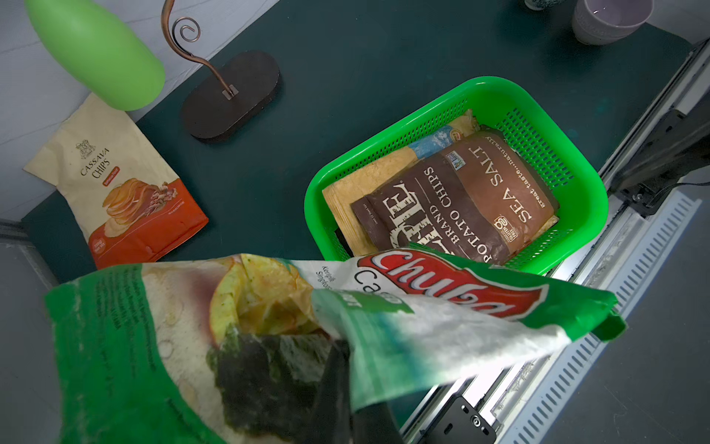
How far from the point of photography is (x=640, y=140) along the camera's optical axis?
17.46 inches

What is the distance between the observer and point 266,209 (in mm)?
447

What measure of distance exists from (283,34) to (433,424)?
716mm

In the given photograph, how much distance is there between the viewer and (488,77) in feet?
1.23

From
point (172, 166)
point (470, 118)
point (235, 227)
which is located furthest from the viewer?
point (172, 166)

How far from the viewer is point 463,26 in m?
0.52

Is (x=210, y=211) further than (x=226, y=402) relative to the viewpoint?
Yes

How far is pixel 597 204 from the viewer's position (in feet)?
1.08

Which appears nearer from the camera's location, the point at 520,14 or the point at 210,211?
the point at 210,211

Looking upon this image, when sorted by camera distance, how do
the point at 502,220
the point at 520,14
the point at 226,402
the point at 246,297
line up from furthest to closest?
1. the point at 520,14
2. the point at 502,220
3. the point at 246,297
4. the point at 226,402

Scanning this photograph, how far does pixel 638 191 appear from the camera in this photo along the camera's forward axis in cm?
41.0

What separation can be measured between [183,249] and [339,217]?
1.017 ft

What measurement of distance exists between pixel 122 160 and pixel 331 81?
397 mm

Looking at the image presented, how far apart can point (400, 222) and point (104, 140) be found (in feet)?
1.70

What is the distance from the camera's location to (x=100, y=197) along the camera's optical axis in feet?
1.41

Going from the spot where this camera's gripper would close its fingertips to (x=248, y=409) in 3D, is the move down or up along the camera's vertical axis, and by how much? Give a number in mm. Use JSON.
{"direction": "down", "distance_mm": 23}

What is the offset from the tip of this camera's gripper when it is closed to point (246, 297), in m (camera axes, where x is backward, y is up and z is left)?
(-0.033, 0.011, 0.054)

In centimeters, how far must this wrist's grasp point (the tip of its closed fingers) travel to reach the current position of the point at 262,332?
5.0

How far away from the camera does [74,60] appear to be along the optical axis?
0.23 m

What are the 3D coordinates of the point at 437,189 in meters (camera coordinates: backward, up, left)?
(-0.319, 0.031, -0.111)

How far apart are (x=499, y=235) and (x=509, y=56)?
389mm

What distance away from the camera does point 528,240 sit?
0.33 metres

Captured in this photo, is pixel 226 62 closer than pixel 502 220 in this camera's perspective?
No

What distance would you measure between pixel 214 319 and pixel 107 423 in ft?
0.15

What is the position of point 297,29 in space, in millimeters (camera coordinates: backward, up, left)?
(-530, 372, 114)

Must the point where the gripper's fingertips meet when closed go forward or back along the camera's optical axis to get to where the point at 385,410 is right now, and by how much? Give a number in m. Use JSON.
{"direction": "back", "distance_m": 0.031}

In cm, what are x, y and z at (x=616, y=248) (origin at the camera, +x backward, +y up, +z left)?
(-40.3, -5.1, -43.2)
